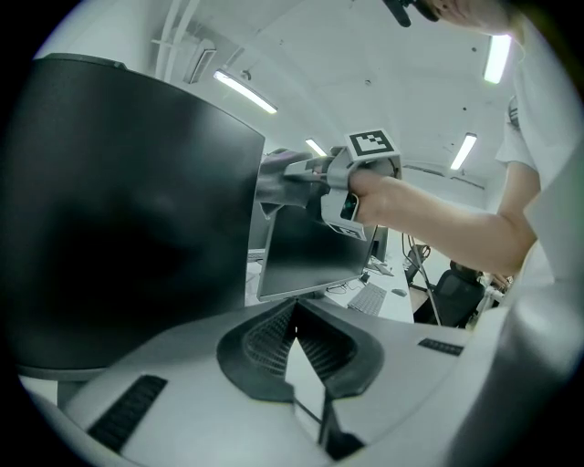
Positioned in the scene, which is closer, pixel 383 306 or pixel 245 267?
pixel 245 267

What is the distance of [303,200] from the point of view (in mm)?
243

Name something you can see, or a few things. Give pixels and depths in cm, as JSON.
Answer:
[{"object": "cloth", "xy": [275, 179], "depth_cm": 24.5}]

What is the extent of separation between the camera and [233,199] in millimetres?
164

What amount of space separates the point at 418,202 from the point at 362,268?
23.75 inches

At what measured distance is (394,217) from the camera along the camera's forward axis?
0.149 metres

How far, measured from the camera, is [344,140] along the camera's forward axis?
11.180 ft

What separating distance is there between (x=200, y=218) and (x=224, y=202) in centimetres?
3.6

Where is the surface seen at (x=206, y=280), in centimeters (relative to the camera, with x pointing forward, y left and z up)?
(14.5, 10.6, -5.9)

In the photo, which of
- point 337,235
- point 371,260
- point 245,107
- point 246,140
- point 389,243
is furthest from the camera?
point 389,243

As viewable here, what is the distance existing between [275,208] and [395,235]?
4.253m

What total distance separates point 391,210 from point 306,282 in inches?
12.61

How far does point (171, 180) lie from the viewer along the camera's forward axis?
0.103 meters

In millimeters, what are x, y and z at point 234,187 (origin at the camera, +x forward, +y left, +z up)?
(164, 76, 57)

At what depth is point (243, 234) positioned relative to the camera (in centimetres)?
18.4

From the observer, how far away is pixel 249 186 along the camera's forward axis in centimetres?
18.2

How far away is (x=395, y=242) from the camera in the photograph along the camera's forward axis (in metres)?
3.369

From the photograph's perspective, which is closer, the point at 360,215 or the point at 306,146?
the point at 360,215
